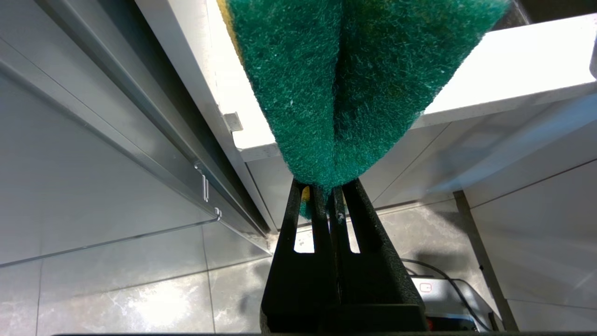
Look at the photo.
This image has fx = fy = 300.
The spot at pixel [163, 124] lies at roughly 27 centimetres from the camera.
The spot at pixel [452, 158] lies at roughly 74 centimetres from the camera.
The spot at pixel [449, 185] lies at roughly 106 centimetres from the camera.
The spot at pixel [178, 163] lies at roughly 31 centimetres from the camera.
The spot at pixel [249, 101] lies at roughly 38 centimetres from the camera.
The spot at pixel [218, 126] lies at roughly 35 centimetres from the camera.
